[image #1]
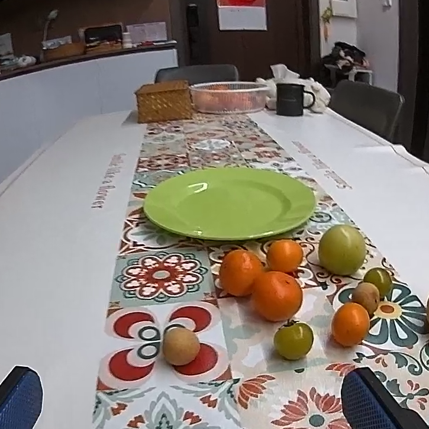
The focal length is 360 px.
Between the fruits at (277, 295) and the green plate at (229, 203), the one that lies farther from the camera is the green plate.
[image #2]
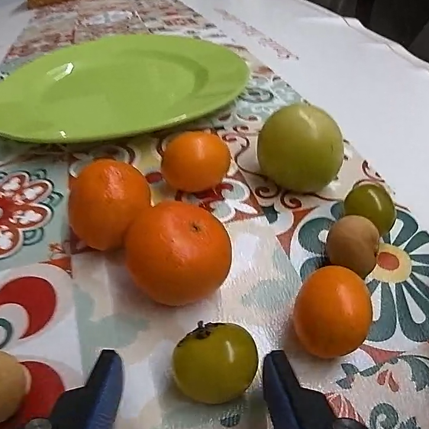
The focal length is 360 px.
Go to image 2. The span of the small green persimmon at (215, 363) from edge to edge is 1.1 inches.
